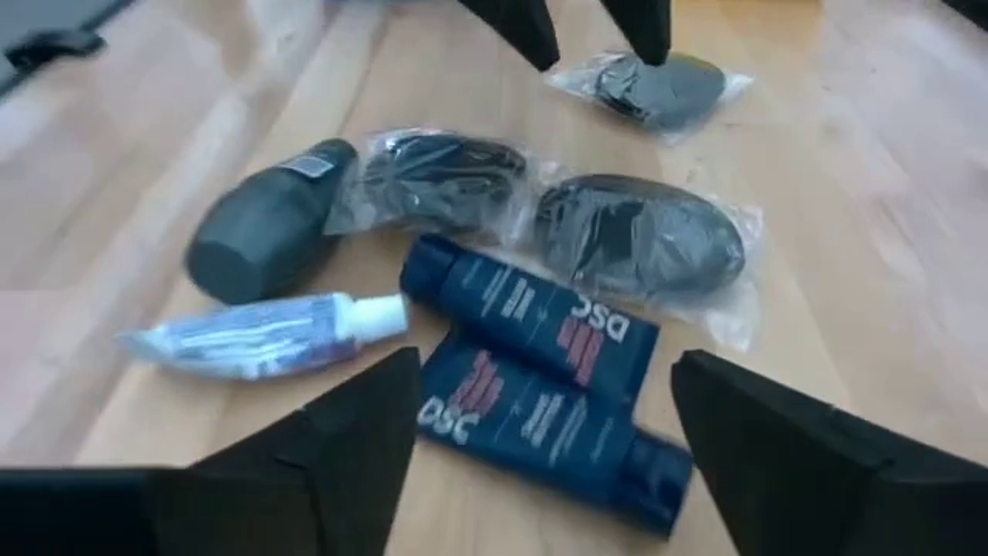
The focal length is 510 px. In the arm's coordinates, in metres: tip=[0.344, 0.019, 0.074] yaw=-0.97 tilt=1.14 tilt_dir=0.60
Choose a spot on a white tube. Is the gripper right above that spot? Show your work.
White tube: pixel (263, 337)
Spot straight below the gripper: (528, 507)
Offset right in the picture: about -0.097 m
Offset up in the picture: about 0.053 m
Picture right, in the arm's axes = (cos(yaw), sin(yaw)) = (cos(-0.97), sin(-0.97)) = (0.565, -0.825)
Picture up, in the arm's axes = (-sin(yaw), cos(yaw)) = (0.825, 0.565)
Move = offset right * picture right + offset up * picture up = -0.097 * (0.565, -0.825) + 0.053 * (0.825, 0.565) = (-0.011, 0.110) m
New position = tip + move = (0.344, 0.019) + (-0.011, 0.110) = (0.333, 0.129) m
Distance to move = sqrt((-0.011)^2 + 0.110^2) = 0.111 m
Lined up (within 0.02 m)? 0.111 >= 0.02, so no
